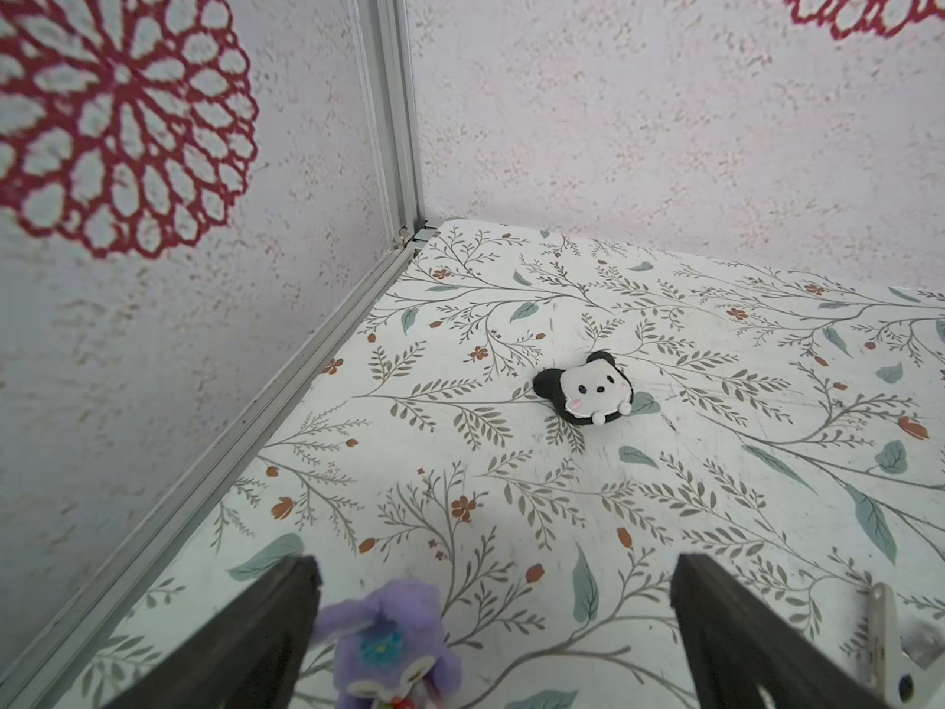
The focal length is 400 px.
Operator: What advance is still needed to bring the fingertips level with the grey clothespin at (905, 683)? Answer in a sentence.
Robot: Only counting the approach direction, the grey clothespin at (905, 683) is forward of the fingertip plane by 2.4cm.
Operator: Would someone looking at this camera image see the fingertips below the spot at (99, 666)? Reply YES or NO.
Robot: NO.
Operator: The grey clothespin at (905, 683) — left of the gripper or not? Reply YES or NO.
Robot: NO
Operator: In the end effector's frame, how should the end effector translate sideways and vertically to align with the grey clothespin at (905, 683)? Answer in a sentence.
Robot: It's 16.2cm to the right and 9.6cm down in the gripper's frame.
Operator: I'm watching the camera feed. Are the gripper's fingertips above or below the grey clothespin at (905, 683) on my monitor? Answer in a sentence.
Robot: In the image, the gripper's fingertips are above the grey clothespin at (905, 683).
